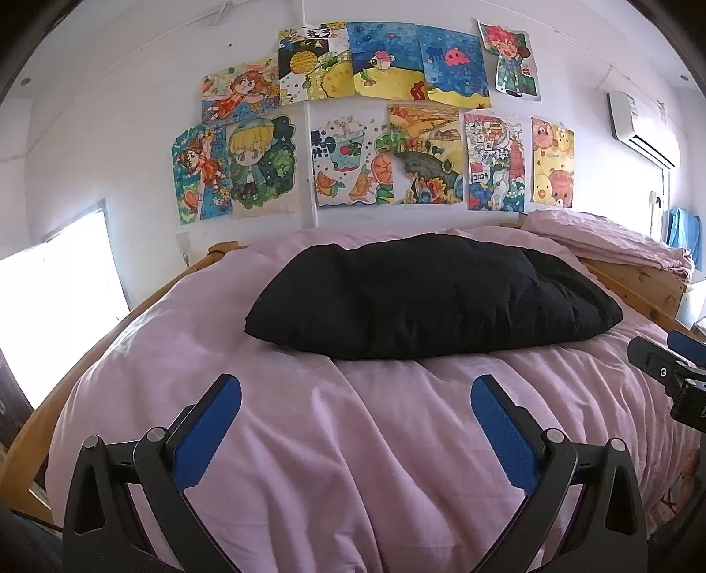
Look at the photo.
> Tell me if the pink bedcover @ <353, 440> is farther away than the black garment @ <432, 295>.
No.
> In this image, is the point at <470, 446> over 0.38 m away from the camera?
No.
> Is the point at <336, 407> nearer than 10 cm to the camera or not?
No.
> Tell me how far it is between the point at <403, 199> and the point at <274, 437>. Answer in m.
0.843
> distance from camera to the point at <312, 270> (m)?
0.344
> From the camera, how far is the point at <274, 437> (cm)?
16.5
